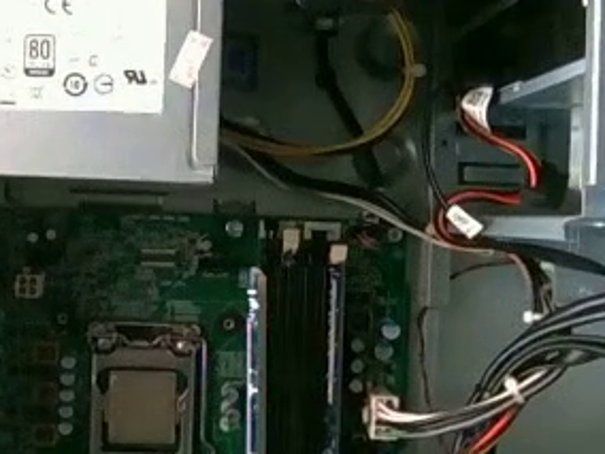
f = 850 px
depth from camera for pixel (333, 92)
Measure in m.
0.392
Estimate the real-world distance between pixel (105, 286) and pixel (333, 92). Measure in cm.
13.6
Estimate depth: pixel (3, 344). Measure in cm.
36.7
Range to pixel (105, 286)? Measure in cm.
37.3
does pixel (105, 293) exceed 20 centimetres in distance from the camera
yes
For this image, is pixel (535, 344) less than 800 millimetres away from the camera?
yes
